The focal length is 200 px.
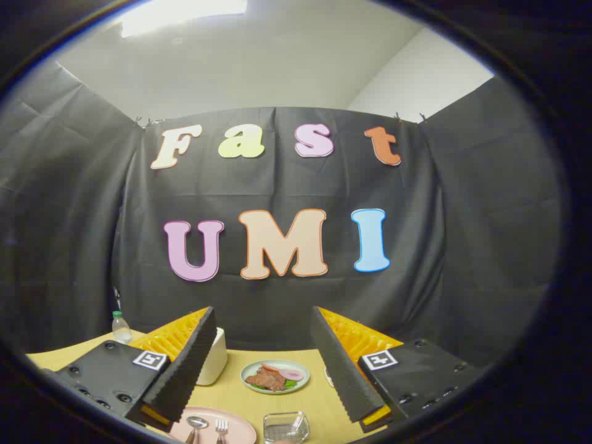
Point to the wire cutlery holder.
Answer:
(286, 427)

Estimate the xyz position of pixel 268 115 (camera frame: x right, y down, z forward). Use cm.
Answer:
(-13.5, -70.5, 99.8)

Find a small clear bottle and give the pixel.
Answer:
[121, 326]

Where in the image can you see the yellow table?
(242,391)

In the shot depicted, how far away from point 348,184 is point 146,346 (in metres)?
0.933

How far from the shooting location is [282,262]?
2.609ft

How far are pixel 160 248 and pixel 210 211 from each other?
321 mm

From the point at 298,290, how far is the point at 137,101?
1927 mm

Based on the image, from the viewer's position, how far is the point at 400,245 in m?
0.826

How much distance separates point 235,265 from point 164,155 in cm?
80.2

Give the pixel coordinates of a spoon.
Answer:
(196,425)

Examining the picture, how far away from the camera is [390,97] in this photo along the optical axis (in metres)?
1.032

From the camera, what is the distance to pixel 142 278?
72.5 centimetres

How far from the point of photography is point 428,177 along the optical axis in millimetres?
873

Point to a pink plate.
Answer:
(236, 422)

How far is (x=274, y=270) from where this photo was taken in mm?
791

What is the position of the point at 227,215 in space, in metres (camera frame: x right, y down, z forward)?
(-0.291, -0.034, 0.832)

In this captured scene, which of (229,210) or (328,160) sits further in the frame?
(328,160)

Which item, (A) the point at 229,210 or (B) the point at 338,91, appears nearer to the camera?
(A) the point at 229,210

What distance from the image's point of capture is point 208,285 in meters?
0.754

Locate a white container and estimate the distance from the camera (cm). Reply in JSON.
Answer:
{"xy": [213, 357], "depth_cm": 38.9}

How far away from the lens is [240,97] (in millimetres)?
1256
